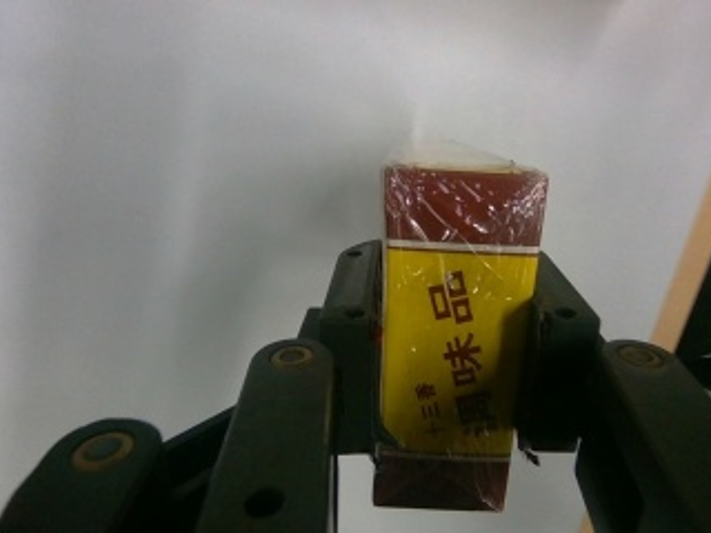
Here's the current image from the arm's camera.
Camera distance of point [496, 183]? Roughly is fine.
Close to 3 in.

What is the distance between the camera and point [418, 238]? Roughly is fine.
3 in or so.

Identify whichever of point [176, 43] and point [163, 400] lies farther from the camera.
Farther: point [163, 400]

